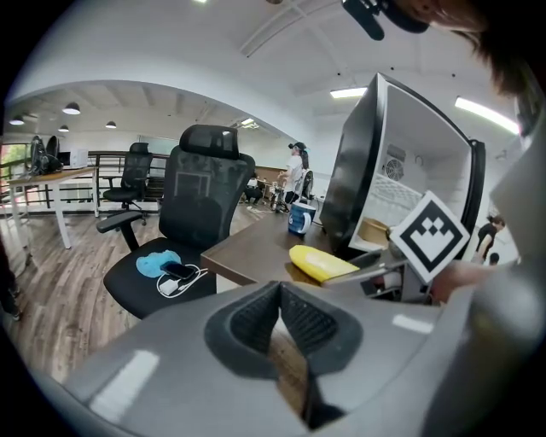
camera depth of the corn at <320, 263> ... 204 millimetres
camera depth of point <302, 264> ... 220 millimetres
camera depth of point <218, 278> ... 234 millimetres
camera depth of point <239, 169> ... 631 millimetres
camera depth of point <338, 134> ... 2883 millimetres
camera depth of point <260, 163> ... 4409 millimetres
